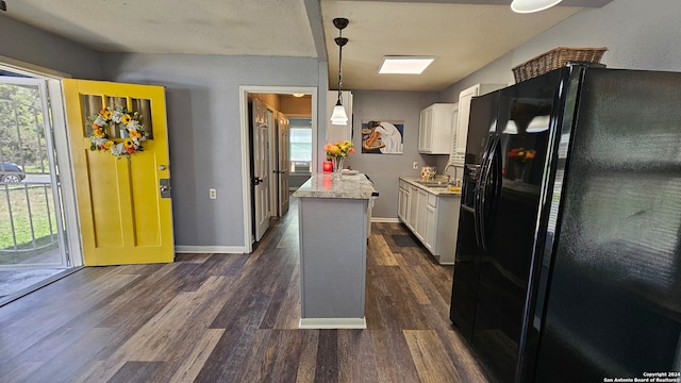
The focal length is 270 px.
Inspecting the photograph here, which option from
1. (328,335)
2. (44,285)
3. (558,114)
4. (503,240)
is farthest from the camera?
(44,285)

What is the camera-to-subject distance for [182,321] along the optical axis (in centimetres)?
216

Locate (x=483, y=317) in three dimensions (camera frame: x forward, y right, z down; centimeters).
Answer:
(173, 92, 81)

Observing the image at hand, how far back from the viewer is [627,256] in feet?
4.13

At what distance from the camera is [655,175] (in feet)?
3.94

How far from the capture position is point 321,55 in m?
2.96

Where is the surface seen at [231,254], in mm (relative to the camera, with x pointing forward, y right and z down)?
(3508, -1416, 822)

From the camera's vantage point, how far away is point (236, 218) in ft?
11.5

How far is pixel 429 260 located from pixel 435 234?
40cm

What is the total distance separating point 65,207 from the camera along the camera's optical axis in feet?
9.70

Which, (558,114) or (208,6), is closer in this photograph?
(558,114)

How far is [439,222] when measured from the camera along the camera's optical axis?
10.8 feet

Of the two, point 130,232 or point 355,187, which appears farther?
point 130,232

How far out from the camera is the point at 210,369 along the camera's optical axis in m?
1.72

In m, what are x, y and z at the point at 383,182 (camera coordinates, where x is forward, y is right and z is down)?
(5.20, 0.83, -0.17)

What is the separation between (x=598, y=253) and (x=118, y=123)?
408 cm

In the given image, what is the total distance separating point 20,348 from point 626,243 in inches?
143

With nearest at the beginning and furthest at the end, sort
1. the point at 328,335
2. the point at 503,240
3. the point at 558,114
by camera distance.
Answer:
1. the point at 558,114
2. the point at 503,240
3. the point at 328,335

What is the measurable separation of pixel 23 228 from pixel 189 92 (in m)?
2.36

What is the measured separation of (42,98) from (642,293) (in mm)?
4925

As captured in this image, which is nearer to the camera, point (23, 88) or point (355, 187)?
point (355, 187)

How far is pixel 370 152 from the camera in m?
5.12

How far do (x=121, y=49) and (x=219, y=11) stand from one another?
69.6 inches
